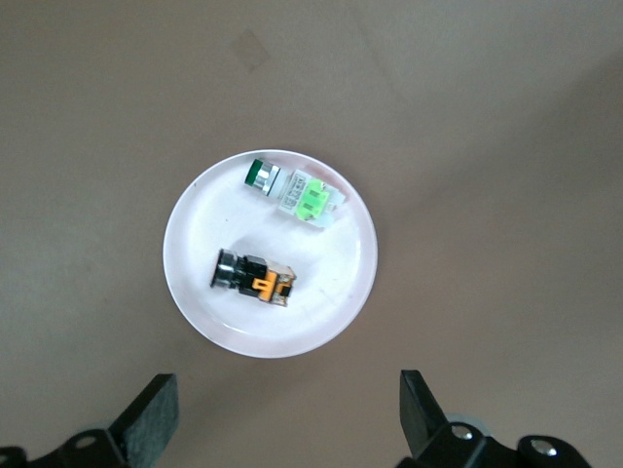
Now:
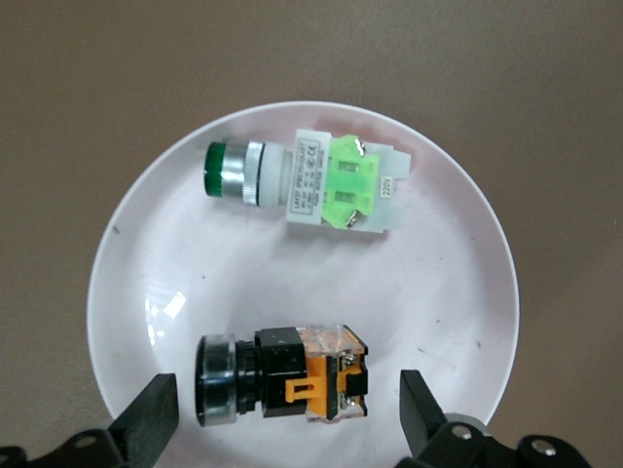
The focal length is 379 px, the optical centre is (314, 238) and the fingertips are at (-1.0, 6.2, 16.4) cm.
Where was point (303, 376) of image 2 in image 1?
[263, 279]
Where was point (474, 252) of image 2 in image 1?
[361, 251]
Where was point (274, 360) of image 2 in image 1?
[252, 268]
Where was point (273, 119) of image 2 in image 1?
[287, 158]
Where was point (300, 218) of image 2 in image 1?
[284, 209]
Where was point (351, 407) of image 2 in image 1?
[279, 301]
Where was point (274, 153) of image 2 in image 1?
[283, 175]
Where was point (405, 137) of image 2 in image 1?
[345, 187]
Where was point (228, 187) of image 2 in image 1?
[257, 183]
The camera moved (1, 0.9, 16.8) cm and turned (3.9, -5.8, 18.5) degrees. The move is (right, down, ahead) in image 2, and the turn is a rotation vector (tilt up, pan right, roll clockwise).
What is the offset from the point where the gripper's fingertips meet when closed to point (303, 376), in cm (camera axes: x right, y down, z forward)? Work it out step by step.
In image 1: (263, 279)
Lens distortion: small
Corrected for the turn = (263, 279) rotated by (-3.9, 5.8, -18.5) degrees = (320, 313)
Parallax in y = 313 - 376 = -63 px
Pixels from centre = 313 - 238 = 75 px
Depth = (focal length · move down - pixels from centre · move ahead) / parallax = (379 · 0.9 - 75 · 16.8) / (-63) = (341.1 - 1260) / (-63) = -918.9 / (-63) = 14.6 cm
Right of the camera = (x - centre x) · depth / focal length = (303 - 314) · 14.6 / 379 = -0.4 cm
Down from the camera = (y - centre y) · depth / focal length = (376 - 238) · 14.6 / 379 = 5.3 cm
From the fingertips = (right, down, depth) - fingertips = (-0.4, 5.3, 14.6) - (-1.0, 6.2, 16.4) = (0.6, -0.9, -1.8) cm
Between the fingers? maybe
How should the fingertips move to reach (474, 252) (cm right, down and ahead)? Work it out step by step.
In image 1: (361, 251)
Lens distortion: small
Corrected for the turn = (361, 251) rotated by (-3.9, 5.8, -18.5) degrees = (406, 255)
Parallax in x = 406 - 474 = -68 px
Pixels from centre = 406 - 314 = 92 px
Depth = (focal length · move right - pixels from centre · move ahead) / parallax = (379 · 1 - 92 · 16.8) / (-68) = (379 - 1545.6) / (-68) = -1166.6 / (-68) = 17.2 cm
Right of the camera = (x - centre x) · depth / focal length = (474 - 314) · 17.2 / 379 = 7.3 cm
Down from the camera = (y - centre y) · depth / focal length = (252 - 238) · 17.2 / 379 = 0.6 cm
From the fingertips = (right, down, depth) - fingertips = (7.3, 0.6, 17.2) - (-1.0, 6.2, 16.4) = (8.3, -5.6, 0.8) cm
Between the fingers? no
